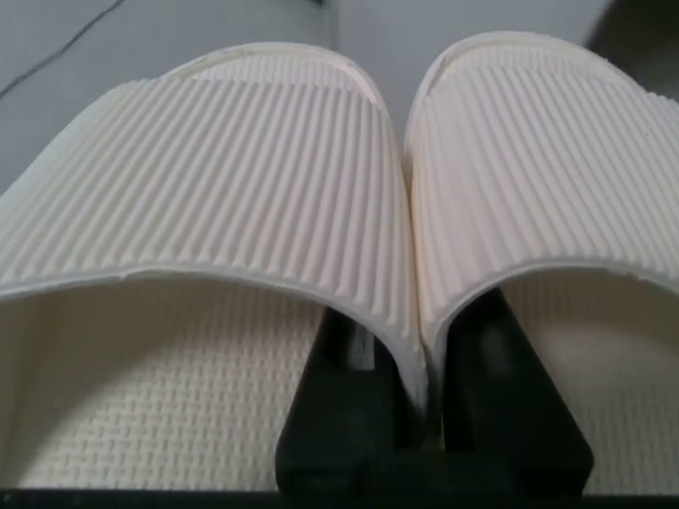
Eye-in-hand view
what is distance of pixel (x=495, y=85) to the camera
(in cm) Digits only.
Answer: 13.0
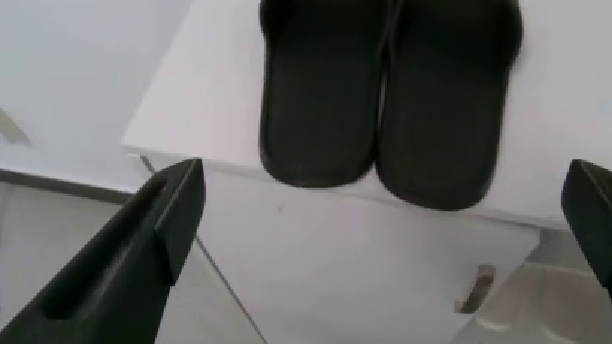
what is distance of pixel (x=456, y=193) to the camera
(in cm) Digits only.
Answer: 29.5
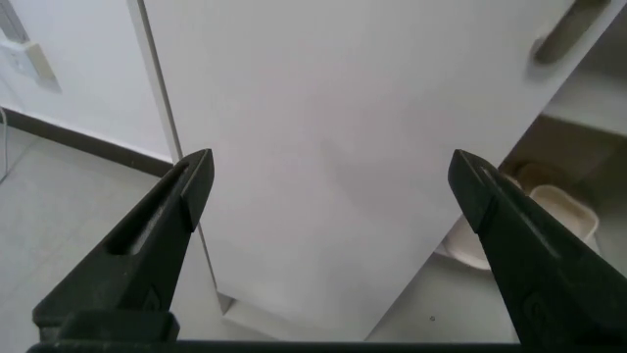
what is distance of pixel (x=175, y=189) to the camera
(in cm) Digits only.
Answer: 10.1
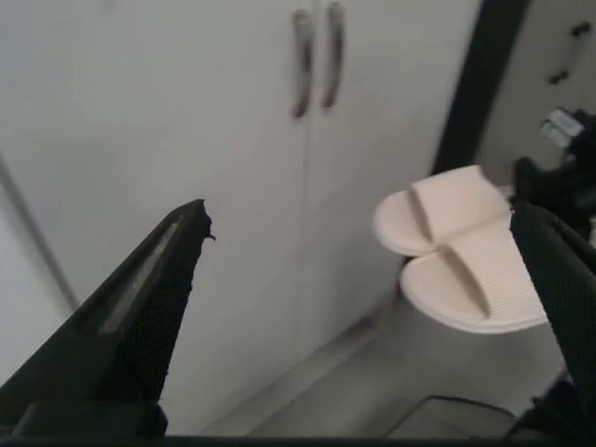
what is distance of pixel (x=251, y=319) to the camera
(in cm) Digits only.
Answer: 55.7
